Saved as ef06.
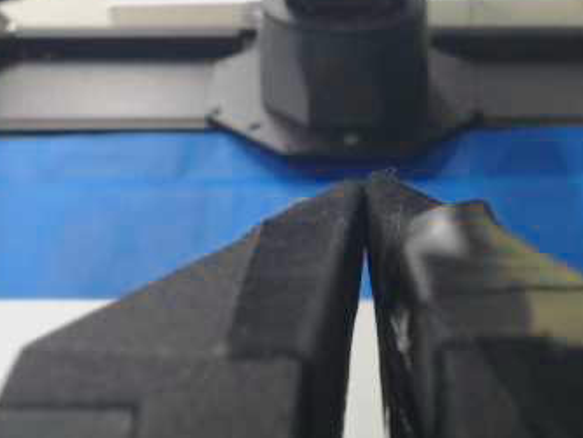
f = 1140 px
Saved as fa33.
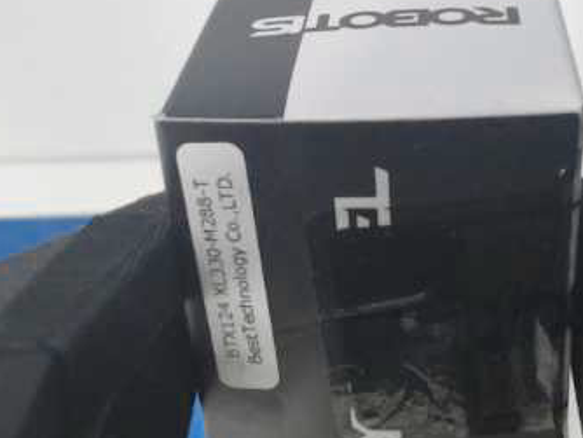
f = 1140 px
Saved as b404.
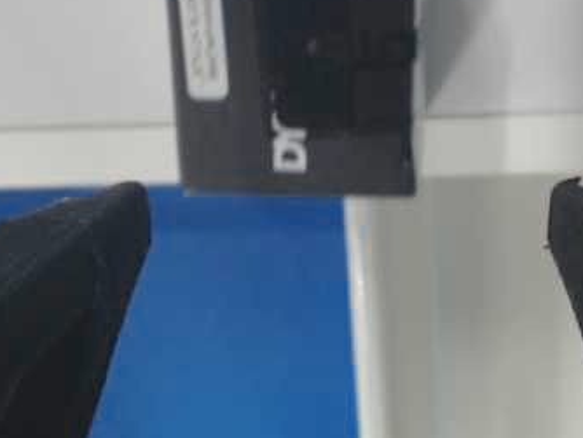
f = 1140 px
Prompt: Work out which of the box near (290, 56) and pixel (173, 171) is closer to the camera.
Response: the box near (290, 56)

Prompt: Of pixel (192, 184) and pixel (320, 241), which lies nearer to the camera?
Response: pixel (192, 184)

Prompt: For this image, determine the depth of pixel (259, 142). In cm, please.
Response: 22.3 cm

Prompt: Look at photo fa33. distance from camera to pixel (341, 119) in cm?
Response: 12.3 cm

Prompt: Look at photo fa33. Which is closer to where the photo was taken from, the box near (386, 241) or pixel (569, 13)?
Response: the box near (386, 241)

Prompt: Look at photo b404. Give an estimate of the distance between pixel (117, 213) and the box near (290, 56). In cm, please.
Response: 8.4 cm

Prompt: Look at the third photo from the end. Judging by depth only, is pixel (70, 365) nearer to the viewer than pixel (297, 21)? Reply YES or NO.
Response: YES

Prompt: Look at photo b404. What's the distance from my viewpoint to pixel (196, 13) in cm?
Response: 21.4 cm

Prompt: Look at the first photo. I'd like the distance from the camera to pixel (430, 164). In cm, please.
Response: 66.8 cm

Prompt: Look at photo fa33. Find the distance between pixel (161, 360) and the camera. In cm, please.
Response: 13.1 cm

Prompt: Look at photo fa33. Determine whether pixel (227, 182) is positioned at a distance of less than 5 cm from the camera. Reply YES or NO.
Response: NO

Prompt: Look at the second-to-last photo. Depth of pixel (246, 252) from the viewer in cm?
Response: 13.5 cm

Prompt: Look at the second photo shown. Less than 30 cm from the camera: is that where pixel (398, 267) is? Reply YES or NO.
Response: YES

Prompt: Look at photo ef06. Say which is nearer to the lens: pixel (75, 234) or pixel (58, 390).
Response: pixel (58, 390)

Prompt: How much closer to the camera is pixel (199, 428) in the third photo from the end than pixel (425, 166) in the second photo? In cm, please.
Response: 4.3 cm

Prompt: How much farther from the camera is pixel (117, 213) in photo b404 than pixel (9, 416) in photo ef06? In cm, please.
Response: 5.8 cm

